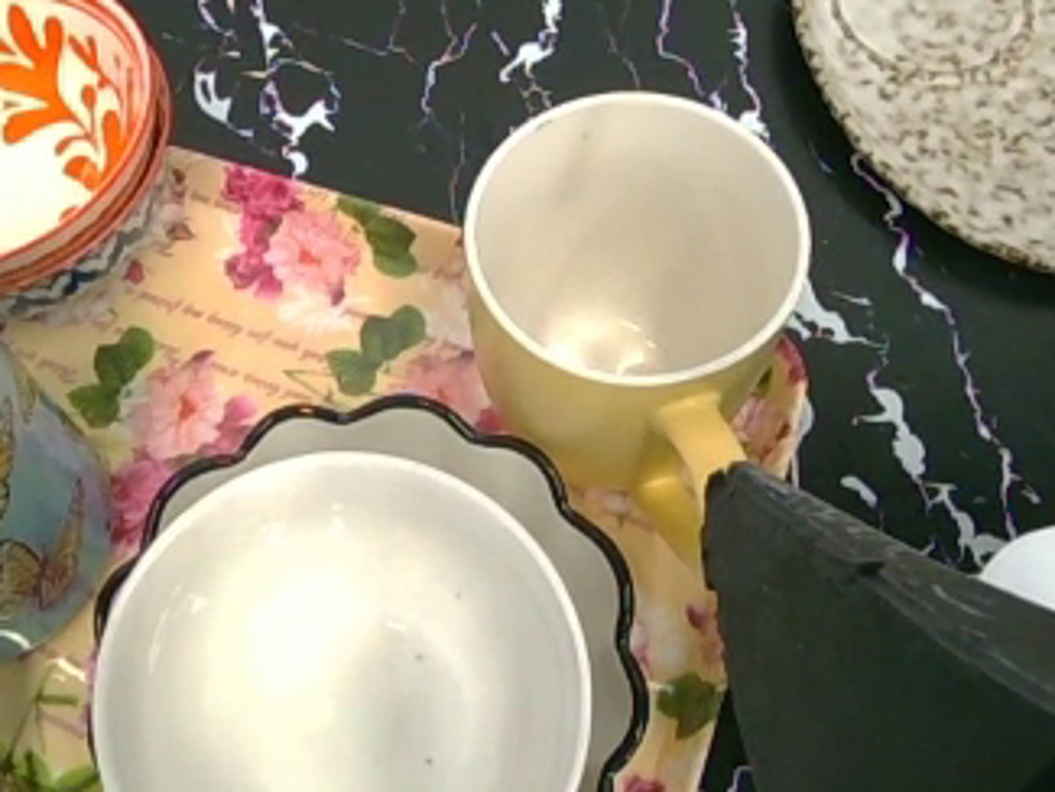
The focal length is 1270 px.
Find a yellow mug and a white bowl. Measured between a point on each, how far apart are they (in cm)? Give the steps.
Yellow mug: at (637, 228), depth ≈ 34.9 cm
White bowl: at (339, 689), depth ≈ 34.2 cm
Offset across the image ≈ 15.0 cm
Depth offset = 34.9 - 34.2 = 0.7 cm
Distance = √(offset across the image² + depth offset²) = √(15.0² + 0.7²) = 15.0 cm
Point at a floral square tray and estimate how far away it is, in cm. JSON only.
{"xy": [267, 293], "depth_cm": 42.1}
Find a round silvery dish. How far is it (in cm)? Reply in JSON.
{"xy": [998, 66], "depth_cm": 42.2}
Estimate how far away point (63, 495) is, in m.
0.34
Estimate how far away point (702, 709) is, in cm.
33.8
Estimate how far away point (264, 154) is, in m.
0.45
